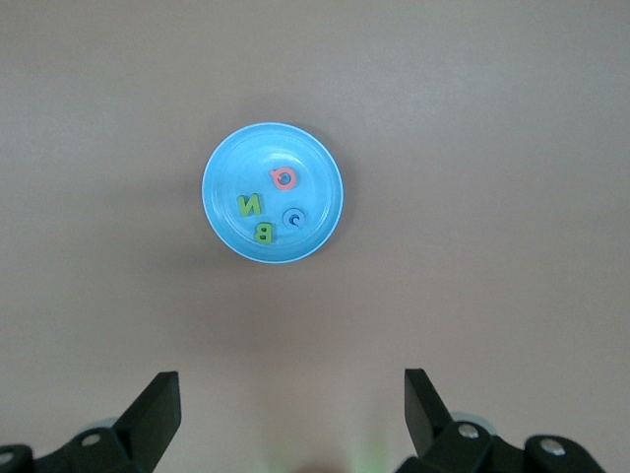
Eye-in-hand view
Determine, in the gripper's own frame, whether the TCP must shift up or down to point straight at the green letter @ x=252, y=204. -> Up
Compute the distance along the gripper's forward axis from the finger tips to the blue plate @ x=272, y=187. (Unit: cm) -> Around 40.0 cm
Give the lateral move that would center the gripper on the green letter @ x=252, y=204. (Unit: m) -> Left: 0.079 m
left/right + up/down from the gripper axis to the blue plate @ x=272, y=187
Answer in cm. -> Left: 5.0 cm, up: 8.7 cm
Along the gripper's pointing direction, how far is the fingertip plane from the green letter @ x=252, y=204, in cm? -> Around 39.8 cm
